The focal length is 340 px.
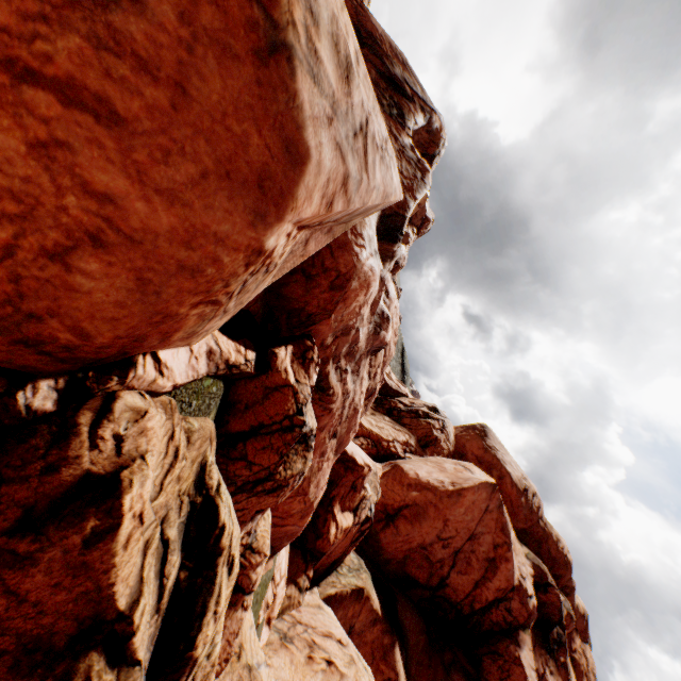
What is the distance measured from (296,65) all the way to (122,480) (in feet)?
8.31

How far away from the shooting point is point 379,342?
7.29m

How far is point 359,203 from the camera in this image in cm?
279

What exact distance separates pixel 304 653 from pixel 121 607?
50.4 ft

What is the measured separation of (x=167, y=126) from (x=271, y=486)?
426 centimetres

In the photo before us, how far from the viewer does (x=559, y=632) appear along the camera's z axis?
34.1m

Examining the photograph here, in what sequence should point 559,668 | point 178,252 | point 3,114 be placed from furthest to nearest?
point 559,668 → point 178,252 → point 3,114

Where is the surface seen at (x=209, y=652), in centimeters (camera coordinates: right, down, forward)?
(-110, 261, 285)

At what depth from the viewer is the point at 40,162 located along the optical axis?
1381mm

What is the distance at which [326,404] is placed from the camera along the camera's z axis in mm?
6297

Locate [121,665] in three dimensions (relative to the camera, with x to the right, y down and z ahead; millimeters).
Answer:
(-1284, 1908, 1999)

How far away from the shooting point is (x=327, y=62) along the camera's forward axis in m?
1.95

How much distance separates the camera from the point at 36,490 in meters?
1.87

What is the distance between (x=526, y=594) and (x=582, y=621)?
902 inches

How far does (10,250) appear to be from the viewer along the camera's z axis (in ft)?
4.88

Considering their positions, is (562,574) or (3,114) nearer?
(3,114)

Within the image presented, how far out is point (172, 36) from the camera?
1379 millimetres

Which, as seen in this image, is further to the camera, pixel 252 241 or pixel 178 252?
pixel 252 241

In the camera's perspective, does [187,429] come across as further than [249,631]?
No

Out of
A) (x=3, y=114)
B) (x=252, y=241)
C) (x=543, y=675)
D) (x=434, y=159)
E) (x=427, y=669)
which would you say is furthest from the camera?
(x=543, y=675)

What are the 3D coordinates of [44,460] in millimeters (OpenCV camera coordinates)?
(-1674, 676, 1924)

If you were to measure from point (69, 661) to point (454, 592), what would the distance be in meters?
36.2

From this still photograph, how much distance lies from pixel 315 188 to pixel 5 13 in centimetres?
140
